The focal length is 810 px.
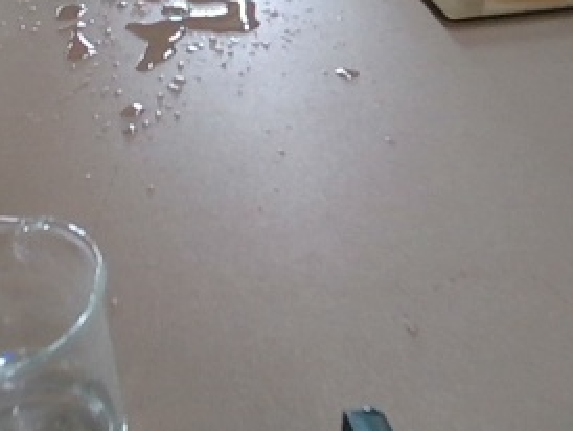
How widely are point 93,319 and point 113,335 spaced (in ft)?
0.18

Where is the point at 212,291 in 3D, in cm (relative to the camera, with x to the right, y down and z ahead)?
(-2.2, 2.2, 24.0)

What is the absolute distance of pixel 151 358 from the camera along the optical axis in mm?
219

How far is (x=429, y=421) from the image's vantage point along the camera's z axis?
202mm

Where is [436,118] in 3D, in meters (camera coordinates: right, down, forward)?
(0.056, -0.038, 0.318)

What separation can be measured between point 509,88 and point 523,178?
6.4 centimetres

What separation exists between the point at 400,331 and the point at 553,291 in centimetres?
4.5

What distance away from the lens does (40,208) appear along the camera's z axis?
276mm

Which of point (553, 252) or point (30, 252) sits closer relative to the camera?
point (30, 252)

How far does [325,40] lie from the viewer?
0.38m

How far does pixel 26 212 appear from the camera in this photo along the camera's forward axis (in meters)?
0.27

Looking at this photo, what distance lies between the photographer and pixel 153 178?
0.29 metres

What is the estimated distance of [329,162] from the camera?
0.968 feet

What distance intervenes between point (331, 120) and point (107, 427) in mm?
170

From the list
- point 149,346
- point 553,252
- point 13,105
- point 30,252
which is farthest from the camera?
point 13,105

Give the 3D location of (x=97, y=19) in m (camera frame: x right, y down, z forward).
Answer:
(-0.100, -0.103, 0.413)

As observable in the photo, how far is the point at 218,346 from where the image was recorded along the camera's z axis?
0.22 meters

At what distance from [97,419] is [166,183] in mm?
120

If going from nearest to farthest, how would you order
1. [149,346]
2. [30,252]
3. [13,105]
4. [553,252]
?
[30,252], [149,346], [553,252], [13,105]

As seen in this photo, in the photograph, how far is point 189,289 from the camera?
0.24 meters

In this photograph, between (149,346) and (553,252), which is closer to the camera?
(149,346)

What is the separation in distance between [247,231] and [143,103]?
102 mm
